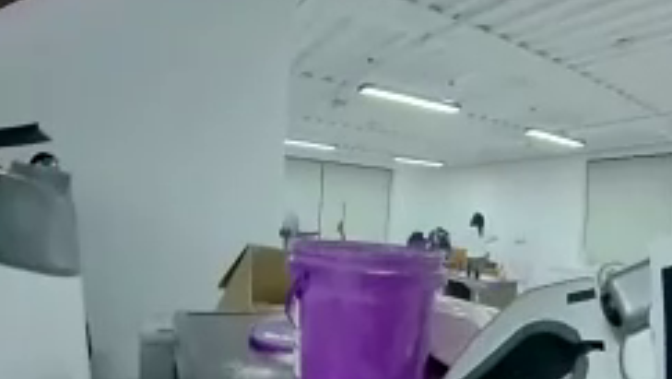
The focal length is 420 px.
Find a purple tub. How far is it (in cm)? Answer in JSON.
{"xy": [360, 319], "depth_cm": 37.3}
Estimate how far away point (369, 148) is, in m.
5.012
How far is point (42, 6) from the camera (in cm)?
127.6
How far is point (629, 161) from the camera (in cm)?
502.6
